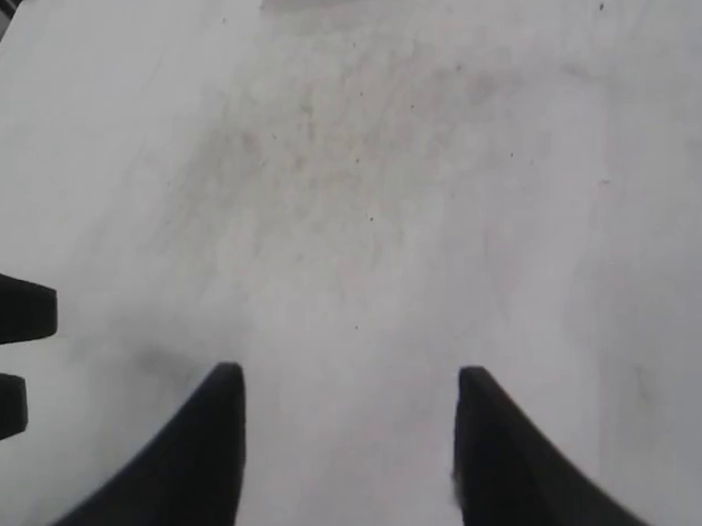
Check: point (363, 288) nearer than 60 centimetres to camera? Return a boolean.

true

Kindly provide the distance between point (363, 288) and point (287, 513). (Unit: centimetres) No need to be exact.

Roughly 12 centimetres.

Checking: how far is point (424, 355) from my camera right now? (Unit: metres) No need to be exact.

0.29 metres from the camera.

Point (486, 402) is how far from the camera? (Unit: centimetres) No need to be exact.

11 centimetres from the camera.

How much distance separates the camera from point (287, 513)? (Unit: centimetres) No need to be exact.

Roughly 28 centimetres.

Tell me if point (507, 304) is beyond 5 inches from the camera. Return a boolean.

true

